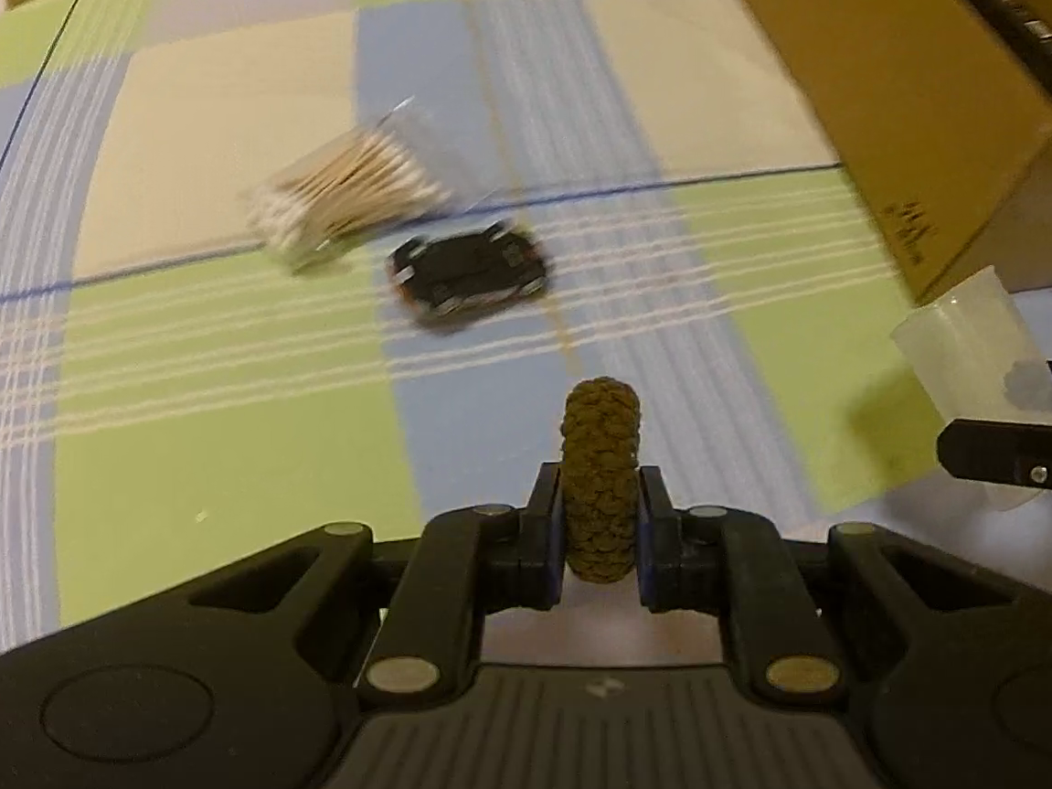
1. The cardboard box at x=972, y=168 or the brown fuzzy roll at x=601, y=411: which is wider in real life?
cardboard box
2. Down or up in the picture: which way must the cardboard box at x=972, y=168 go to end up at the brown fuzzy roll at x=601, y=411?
down
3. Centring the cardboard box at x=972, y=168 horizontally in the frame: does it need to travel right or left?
left
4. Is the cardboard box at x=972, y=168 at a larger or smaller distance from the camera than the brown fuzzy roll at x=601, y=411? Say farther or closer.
farther
